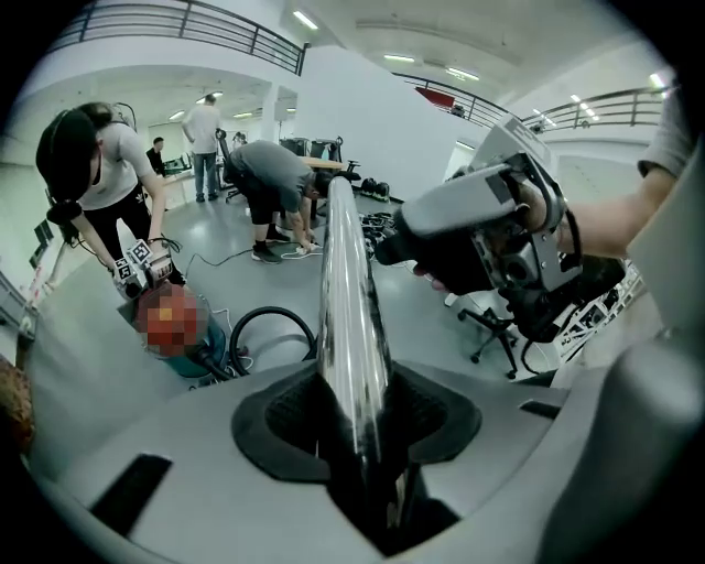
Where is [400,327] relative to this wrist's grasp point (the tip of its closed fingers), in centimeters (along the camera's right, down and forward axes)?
(32.3, 29.7, 101.2)

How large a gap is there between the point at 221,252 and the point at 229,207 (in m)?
1.31

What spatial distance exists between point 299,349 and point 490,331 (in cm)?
161.2

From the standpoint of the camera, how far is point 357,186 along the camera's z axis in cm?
388.8

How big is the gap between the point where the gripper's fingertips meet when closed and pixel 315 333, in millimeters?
946

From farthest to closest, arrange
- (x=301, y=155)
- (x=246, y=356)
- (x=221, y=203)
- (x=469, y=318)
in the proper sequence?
(x=301, y=155) > (x=221, y=203) > (x=469, y=318) > (x=246, y=356)

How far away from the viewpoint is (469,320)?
1.30m

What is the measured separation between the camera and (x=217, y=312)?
908mm

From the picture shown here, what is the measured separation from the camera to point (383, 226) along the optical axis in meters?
2.08

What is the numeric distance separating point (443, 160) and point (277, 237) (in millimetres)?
3880

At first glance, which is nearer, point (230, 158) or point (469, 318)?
point (230, 158)

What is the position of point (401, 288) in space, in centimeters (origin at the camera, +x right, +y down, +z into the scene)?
(43.0, 8.9, 145.1)

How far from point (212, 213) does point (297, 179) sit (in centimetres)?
188.7

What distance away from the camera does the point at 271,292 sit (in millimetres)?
1140

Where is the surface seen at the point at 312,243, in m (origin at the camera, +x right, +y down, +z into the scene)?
(-0.432, -0.360, 1.710)

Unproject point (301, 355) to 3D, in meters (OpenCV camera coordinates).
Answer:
(-0.289, 0.430, 0.855)

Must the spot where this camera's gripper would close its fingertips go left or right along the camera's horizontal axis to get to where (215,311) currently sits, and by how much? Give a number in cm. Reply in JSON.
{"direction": "left", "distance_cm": 92.2}

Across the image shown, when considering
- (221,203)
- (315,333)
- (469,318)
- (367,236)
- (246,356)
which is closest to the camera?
(246,356)

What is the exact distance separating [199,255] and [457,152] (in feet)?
24.67

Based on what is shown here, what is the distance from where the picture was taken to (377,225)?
2108 mm

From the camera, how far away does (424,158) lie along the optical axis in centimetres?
312.7

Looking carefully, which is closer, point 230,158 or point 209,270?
point 230,158

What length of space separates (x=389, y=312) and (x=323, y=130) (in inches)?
177.21

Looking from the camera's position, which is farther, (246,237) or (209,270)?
(246,237)

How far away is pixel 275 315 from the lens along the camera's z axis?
101.0 centimetres

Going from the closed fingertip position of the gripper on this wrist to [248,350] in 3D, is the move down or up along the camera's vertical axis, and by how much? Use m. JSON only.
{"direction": "down", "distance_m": 0.348}

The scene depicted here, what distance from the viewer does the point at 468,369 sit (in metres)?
0.93
